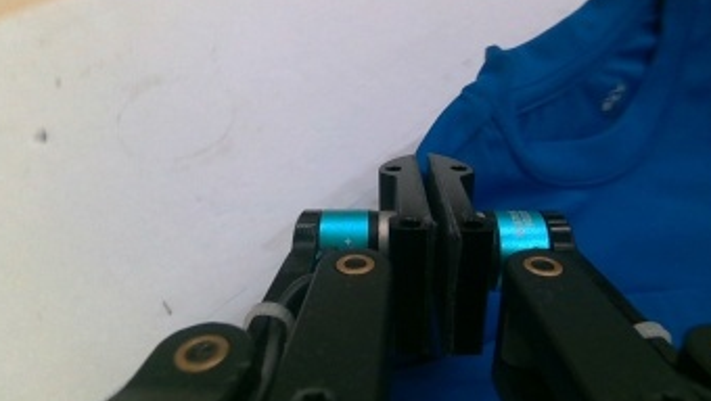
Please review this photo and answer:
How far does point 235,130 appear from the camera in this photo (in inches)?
7.80

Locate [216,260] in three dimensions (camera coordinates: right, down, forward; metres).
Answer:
(-0.049, 0.021, 0.165)

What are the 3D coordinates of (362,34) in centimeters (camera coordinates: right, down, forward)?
(0.4, -8.7, 23.5)

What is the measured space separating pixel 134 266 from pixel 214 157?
0.171 ft

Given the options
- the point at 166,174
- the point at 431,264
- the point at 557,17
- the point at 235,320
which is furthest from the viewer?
the point at 557,17

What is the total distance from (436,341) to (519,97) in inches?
4.88

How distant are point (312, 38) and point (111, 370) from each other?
170 mm

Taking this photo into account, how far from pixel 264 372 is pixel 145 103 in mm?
178

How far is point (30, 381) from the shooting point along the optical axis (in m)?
0.14

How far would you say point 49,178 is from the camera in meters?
0.18

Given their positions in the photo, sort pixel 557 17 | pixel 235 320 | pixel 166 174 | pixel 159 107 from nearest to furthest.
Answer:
pixel 235 320
pixel 166 174
pixel 159 107
pixel 557 17

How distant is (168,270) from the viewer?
0.535 feet

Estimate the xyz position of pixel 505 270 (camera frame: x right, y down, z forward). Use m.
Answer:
(0.025, 0.012, 0.075)

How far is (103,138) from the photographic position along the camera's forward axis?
19.6cm

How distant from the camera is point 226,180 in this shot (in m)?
0.18

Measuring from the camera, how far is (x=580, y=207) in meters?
0.17

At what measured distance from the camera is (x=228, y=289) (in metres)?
0.16

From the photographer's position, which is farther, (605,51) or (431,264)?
(605,51)

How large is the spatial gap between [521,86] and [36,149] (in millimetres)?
201

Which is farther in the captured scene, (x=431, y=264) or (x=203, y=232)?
(x=203, y=232)

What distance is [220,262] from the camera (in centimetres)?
16.4

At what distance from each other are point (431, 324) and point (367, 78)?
0.492 ft
